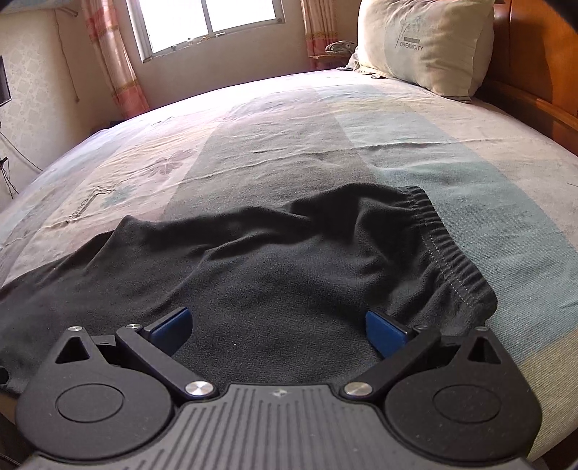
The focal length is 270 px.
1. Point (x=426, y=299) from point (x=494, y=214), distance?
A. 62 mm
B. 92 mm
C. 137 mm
C.
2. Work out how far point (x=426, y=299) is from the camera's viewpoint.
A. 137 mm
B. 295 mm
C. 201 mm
A.
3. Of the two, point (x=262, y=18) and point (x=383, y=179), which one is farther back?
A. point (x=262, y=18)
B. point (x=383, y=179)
A.
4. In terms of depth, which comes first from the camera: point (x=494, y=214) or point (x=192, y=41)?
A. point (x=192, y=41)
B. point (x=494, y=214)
B.
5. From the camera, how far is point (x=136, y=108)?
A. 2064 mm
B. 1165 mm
A.
